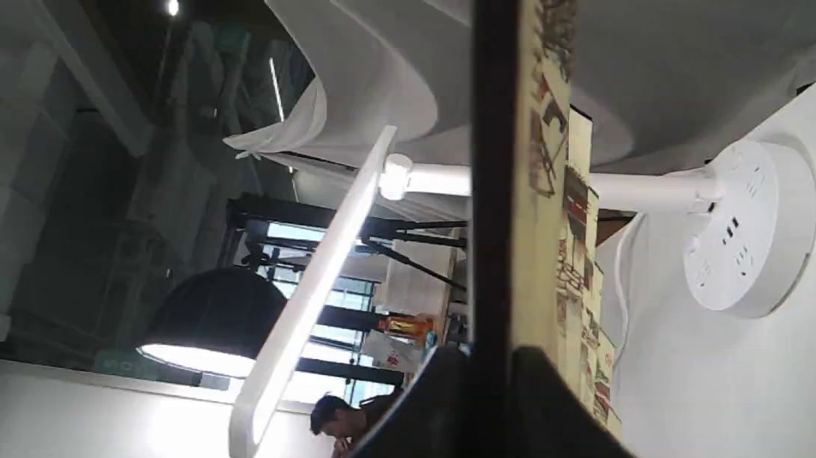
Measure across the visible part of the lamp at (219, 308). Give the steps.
True size ≈ 59.4 cm
Edges: (188, 369), (240, 269)
Size in the image = sqrt((240 - 188)^2 + (369 - 269)^2) = 113 px
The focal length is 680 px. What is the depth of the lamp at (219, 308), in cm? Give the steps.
Depth = focal length * true size / size in the image = 680 * 59.4 / 113 = 357.5 cm
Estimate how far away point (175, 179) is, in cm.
546.5
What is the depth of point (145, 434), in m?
3.734
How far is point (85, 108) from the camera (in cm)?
426.9
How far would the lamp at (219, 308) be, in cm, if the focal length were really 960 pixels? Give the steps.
Depth = focal length * true size / size in the image = 960 * 59.4 / 113 = 504.6 cm
